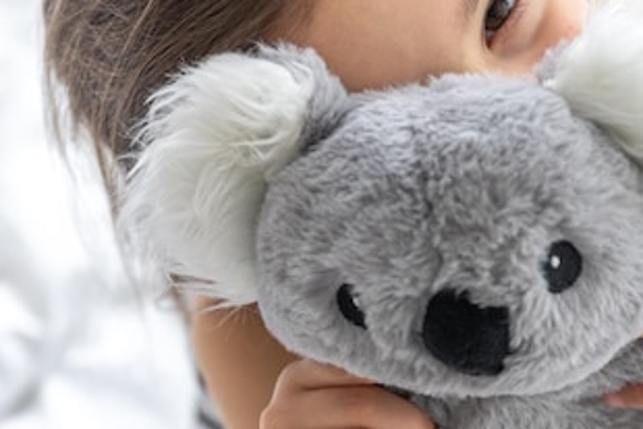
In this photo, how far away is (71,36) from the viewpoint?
734 millimetres

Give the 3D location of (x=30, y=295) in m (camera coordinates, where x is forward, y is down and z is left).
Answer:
(1.07, 0.06, 0.21)

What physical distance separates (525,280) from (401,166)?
61 mm

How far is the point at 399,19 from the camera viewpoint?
61cm

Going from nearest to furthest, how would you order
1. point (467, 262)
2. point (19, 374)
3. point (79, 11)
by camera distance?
point (467, 262), point (79, 11), point (19, 374)

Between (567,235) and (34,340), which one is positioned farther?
(34,340)

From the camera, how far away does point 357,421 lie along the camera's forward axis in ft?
2.00

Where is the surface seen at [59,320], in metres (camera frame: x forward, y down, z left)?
(1.08, 0.08, 0.19)

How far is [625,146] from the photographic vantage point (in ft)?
1.72

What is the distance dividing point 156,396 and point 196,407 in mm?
71

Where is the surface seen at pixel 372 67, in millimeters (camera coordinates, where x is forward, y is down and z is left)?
(605, -62, -21)

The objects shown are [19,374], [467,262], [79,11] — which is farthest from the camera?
[19,374]

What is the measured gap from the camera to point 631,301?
517mm

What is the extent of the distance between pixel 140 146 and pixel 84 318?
0.43 metres

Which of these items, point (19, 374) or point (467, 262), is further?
point (19, 374)

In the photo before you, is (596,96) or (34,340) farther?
(34,340)

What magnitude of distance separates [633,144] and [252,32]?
194 millimetres

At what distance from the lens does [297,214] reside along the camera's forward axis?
0.53m

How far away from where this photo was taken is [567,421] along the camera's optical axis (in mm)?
596

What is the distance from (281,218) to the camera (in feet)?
1.75

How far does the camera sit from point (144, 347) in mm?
1092

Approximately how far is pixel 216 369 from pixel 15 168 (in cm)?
36

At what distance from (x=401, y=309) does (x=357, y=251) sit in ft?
0.08
